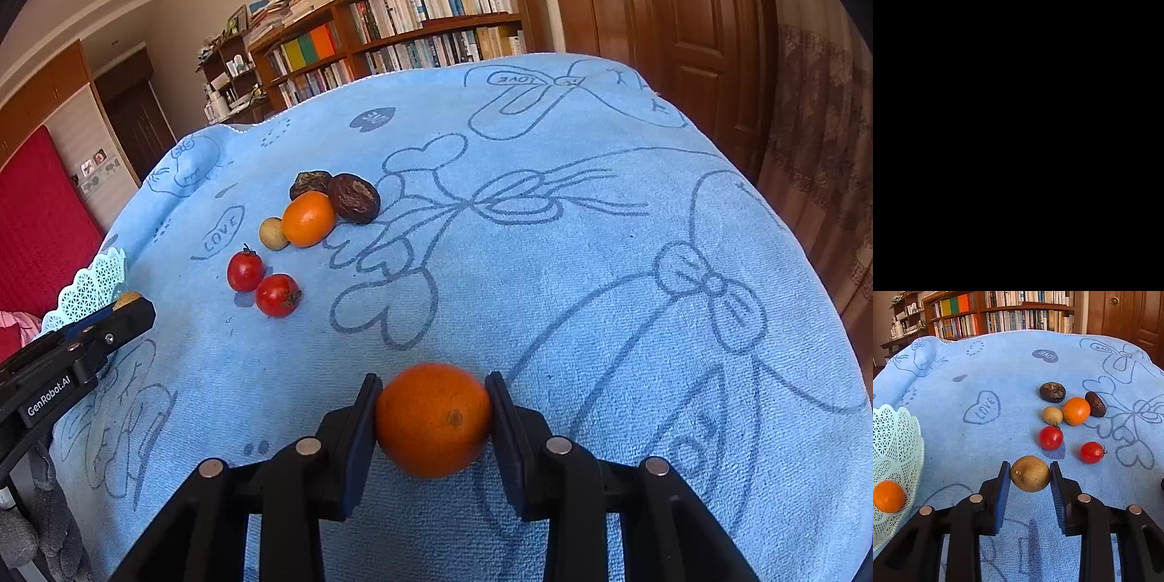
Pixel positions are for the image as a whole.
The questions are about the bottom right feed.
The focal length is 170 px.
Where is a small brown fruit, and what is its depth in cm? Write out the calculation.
Pixel: (1052, 415)
Edges: (1042, 411), (1062, 420)
Size in the image = sqrt((1062 - 1042)^2 + (420 - 411)^2) = 22 px
Real size: about 3.0 cm
Distance from the camera = focal length * real size / size in the image = 170 * 3.0 / 22 = 23.2 cm
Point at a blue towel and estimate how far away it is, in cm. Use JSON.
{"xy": [1003, 376], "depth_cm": 32.9}
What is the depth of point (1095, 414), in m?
0.236
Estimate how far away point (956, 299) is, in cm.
123.8
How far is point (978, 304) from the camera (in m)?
1.132
